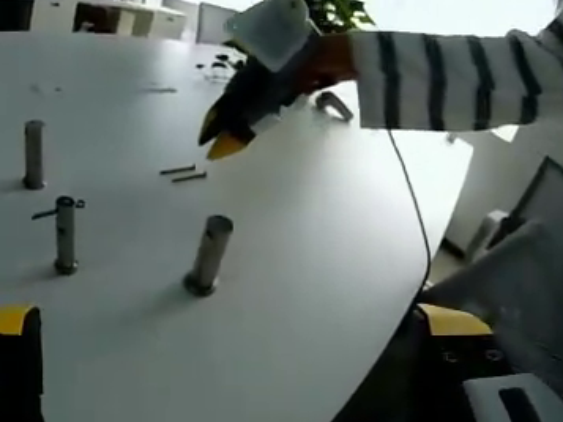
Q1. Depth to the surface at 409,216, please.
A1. 52.8 cm

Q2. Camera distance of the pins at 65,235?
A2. 18.7 cm

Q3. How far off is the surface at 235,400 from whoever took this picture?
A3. 18.9 cm

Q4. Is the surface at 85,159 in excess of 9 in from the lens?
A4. yep

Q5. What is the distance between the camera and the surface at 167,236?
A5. 28.6 cm

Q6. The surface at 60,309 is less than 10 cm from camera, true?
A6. nope

